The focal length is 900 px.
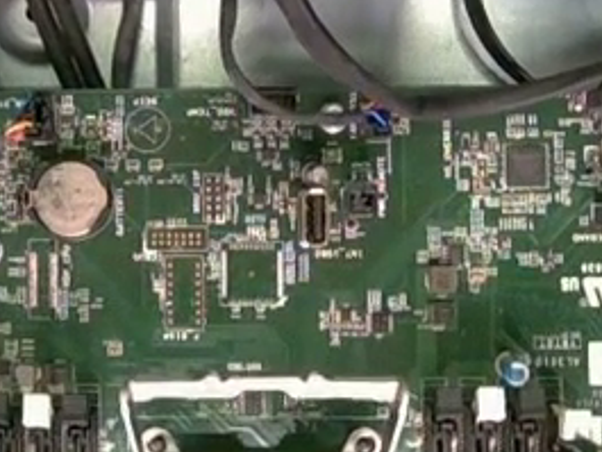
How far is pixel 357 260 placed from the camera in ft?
0.810

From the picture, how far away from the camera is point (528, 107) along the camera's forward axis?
250mm

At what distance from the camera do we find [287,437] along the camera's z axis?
0.247 m

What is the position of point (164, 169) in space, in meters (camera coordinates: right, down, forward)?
(-0.037, -0.016, 0.243)

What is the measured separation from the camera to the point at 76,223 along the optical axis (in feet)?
0.774

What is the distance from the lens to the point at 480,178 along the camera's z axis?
0.816ft

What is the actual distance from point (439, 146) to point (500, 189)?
0.020 metres

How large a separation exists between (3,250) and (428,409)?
123 mm

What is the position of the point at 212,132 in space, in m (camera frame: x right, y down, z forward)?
(-0.024, -0.026, 0.244)

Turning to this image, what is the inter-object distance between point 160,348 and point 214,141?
0.191 feet

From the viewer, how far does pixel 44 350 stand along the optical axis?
242 millimetres

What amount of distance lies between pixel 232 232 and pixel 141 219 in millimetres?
25

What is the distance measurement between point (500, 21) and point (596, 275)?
0.247ft

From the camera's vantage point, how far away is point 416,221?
248 mm

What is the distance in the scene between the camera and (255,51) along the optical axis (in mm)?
257

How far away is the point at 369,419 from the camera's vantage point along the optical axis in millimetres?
248

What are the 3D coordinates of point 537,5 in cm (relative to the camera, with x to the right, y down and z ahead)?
(6.7, -6.3, 26.1)

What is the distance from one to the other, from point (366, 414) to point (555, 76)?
0.103 m
